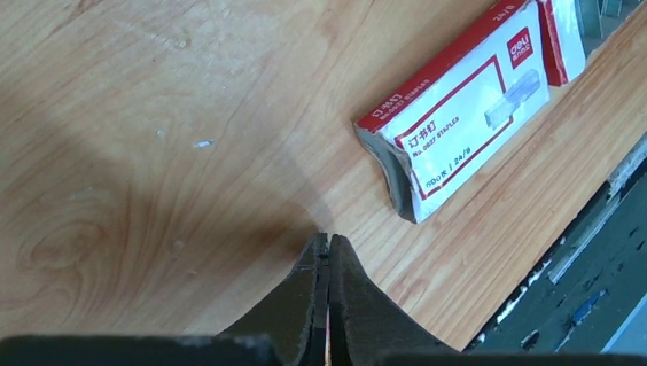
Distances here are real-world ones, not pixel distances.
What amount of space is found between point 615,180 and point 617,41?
0.074 meters

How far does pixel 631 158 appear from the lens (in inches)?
9.66

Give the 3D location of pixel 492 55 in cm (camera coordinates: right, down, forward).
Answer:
(5.1, -3.8, 14.9)

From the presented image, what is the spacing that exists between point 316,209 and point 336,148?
1.9 centimetres

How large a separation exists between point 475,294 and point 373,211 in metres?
0.081

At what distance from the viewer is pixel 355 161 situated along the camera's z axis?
0.490 feet

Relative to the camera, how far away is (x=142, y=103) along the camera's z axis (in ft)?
0.363

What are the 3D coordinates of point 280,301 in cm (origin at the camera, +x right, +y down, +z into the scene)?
(-0.8, 2.2, 9.4)

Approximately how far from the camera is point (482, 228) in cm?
19.7

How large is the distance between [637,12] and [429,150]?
0.129m

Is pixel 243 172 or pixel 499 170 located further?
pixel 499 170

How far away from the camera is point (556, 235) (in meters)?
0.232

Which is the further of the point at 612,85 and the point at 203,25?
the point at 612,85

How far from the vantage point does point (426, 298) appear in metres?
0.194

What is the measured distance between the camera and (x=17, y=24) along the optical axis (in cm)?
9.4

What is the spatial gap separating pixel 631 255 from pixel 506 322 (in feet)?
0.337

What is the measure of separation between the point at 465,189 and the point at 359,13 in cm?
8.2

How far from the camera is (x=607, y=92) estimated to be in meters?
0.212

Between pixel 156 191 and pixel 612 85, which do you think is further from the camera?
pixel 612 85

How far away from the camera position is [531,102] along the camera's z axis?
6.52 inches

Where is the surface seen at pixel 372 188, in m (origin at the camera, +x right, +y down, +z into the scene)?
(0.016, 0.002, 0.157)

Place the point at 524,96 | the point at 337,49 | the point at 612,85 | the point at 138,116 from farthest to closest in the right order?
the point at 612,85, the point at 524,96, the point at 337,49, the point at 138,116

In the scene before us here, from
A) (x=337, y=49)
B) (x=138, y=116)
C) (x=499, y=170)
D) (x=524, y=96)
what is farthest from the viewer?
(x=499, y=170)
